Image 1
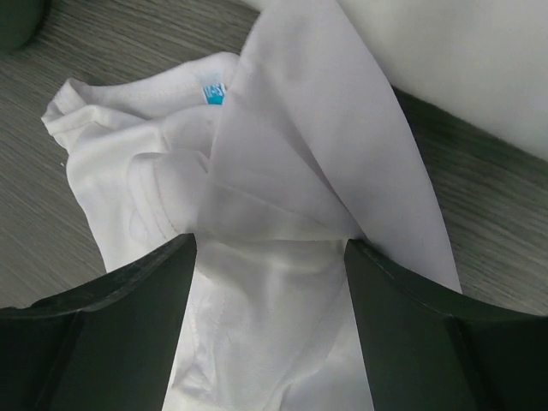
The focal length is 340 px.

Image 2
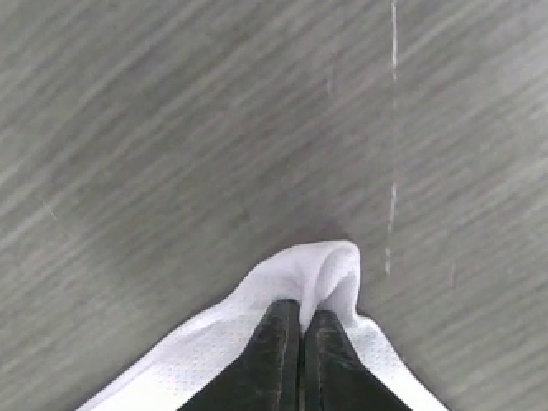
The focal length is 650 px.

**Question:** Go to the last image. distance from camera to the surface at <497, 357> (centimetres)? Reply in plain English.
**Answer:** About 14.5 cm from the camera.

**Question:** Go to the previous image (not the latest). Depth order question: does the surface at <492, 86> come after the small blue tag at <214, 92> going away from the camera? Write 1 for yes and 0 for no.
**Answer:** 0

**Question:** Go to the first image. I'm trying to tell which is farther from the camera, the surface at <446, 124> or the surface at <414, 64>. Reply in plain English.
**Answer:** The surface at <446, 124> lies farther out.

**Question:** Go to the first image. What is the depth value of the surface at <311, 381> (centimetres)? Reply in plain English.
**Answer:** 15.8 cm from the camera.

